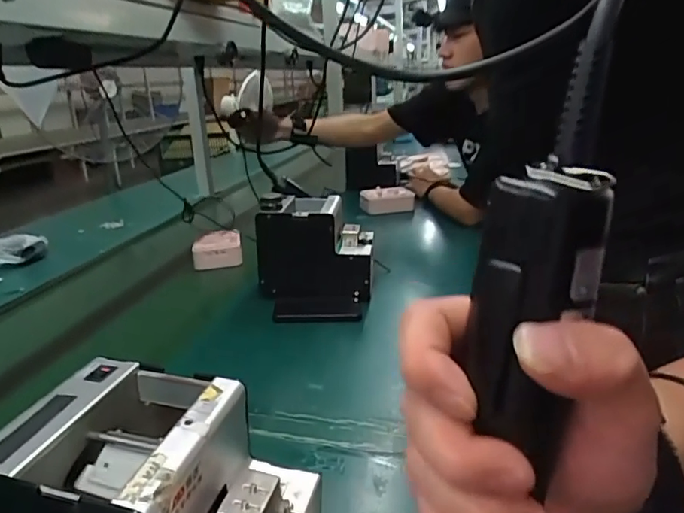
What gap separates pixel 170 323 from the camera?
860 mm

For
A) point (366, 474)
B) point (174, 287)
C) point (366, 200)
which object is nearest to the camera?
point (366, 474)

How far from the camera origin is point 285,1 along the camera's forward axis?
1311 mm

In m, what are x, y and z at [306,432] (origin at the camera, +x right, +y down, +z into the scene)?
(-0.037, 0.181, 0.544)

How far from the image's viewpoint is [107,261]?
3.755 ft

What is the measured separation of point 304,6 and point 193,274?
744 millimetres

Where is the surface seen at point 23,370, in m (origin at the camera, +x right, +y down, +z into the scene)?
(-0.434, 0.156, 0.699)

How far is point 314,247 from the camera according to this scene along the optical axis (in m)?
0.828

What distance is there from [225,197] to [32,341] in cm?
89.0

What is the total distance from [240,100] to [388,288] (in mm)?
2169

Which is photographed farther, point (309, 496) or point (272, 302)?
point (272, 302)

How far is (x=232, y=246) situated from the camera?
104.9 cm

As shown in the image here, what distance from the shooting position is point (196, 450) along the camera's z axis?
30.7 cm

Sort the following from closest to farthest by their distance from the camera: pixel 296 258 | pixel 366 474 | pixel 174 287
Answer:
pixel 366 474
pixel 296 258
pixel 174 287

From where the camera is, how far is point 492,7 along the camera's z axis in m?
0.650

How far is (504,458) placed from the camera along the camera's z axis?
179 mm

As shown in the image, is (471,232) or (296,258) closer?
(296,258)

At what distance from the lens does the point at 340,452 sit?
517mm

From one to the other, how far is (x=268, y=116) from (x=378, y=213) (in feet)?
1.224

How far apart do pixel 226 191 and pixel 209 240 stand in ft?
2.385

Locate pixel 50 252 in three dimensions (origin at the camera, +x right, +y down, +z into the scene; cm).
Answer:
(-64.9, -0.9, 114.2)

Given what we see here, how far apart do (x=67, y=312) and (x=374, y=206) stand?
757 mm

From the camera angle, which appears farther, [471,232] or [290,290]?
[471,232]
